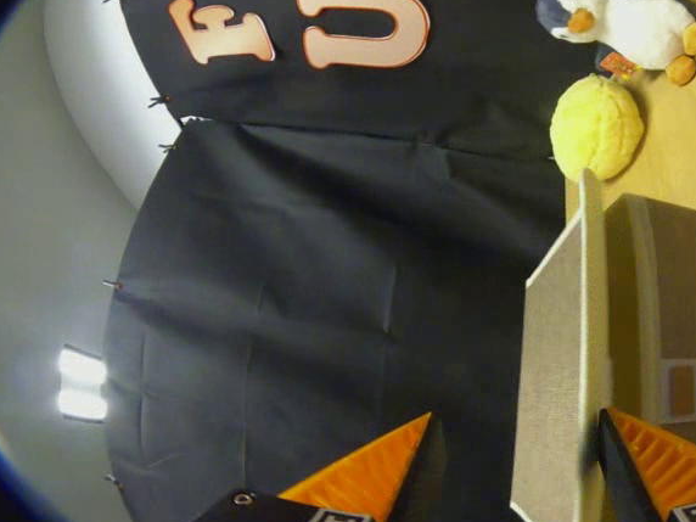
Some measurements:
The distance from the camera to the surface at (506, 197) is 98 cm.
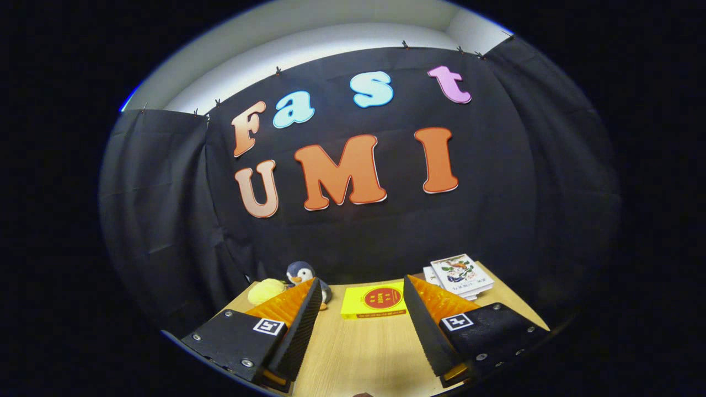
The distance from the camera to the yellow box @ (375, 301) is 51 cm.
